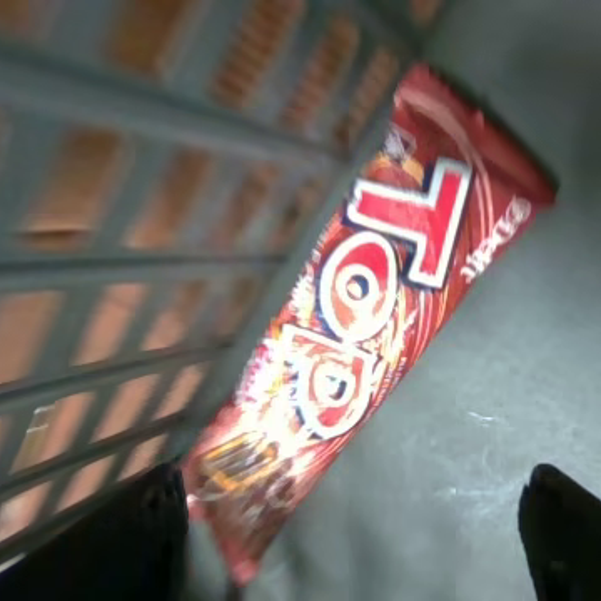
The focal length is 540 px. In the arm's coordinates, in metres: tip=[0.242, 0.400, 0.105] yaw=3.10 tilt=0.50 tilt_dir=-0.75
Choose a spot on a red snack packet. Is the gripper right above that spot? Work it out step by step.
Red snack packet: at (451, 191)
Spot straight below the gripper: (448, 376)
Error right in the image ≈ 0.002 m
Error up in the image ≈ 0.056 m
Image right, in the arm's axes = (cos(yaw), sin(yaw)) = (cos(3.10), sin(3.10)) = (-0.999, 0.042)
Image up, in the arm's axes = (-sin(yaw), cos(yaw)) = (-0.042, -0.999)
Move = error right × image right + error up × image up = 0.002 × (-0.999, 0.042) + 0.056 × (-0.042, -0.999) = (-0.004, -0.056) m
Target = tip + move = (0.242, 0.400) + (-0.004, -0.056) = (0.238, 0.344) m
Distance to move = √((-0.004)² + (-0.056)²) = 0.056 m
Lined up (within 0.02 m)? 0.056 ≥ 0.02, so no
